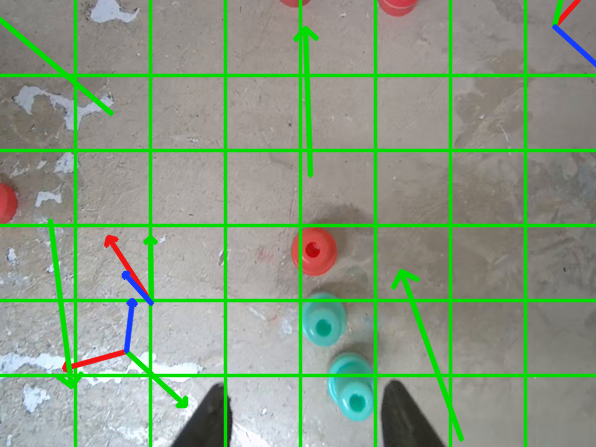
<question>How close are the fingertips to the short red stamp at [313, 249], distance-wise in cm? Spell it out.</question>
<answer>Nine centimetres</answer>
